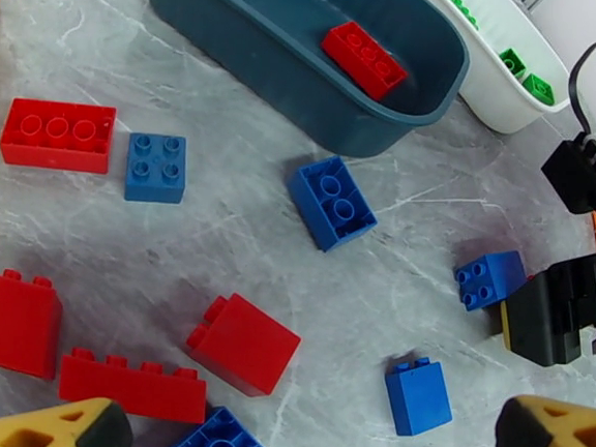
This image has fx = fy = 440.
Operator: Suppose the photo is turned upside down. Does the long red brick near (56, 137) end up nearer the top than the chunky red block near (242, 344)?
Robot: no
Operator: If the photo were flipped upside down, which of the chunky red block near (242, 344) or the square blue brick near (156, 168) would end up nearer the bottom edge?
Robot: the square blue brick
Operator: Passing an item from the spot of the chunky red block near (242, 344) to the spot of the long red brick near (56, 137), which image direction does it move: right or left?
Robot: left
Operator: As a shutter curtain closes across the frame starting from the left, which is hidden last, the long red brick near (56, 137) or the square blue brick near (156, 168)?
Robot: the square blue brick
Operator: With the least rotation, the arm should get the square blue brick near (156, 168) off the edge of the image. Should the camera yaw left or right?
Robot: right
